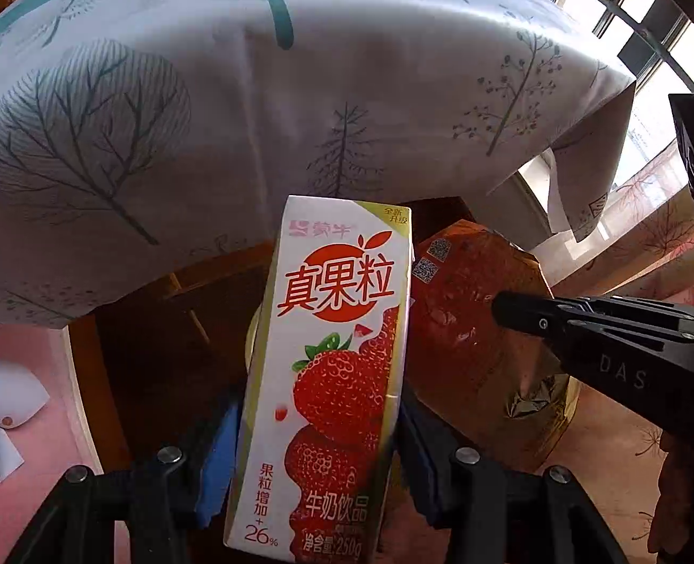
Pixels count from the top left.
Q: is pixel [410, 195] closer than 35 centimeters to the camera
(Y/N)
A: Y
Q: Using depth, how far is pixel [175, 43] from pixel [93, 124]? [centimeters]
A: 4.0 centimeters
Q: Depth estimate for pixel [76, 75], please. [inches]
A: 2.6 inches
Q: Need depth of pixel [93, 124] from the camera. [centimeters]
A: 8.1 centimeters
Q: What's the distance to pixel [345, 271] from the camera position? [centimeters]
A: 11.1 centimeters
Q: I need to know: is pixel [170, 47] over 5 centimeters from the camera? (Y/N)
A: Y
